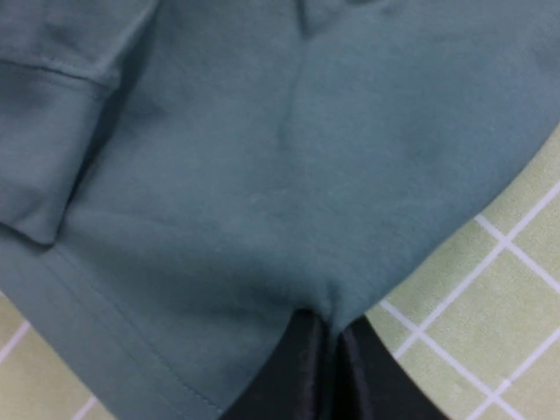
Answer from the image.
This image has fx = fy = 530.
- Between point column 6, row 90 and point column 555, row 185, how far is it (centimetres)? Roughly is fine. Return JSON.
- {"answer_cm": 19}
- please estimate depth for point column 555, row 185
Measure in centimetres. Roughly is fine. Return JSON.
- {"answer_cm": 19}
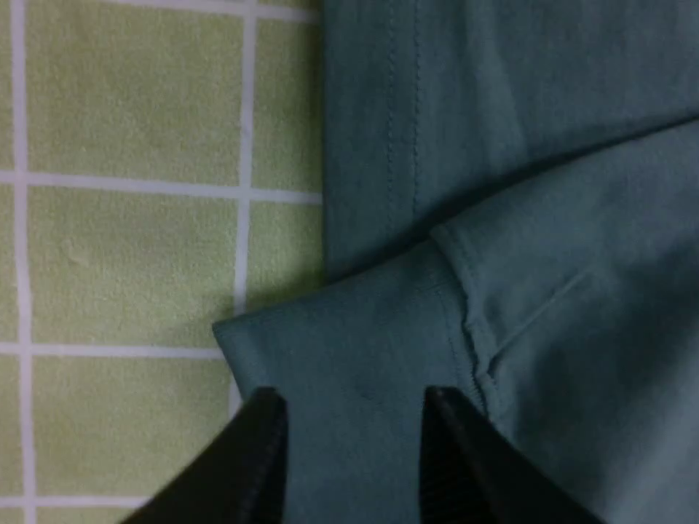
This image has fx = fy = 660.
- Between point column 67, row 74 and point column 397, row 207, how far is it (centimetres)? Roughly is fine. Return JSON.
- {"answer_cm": 8}
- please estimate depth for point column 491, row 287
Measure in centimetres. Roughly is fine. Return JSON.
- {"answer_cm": 16}
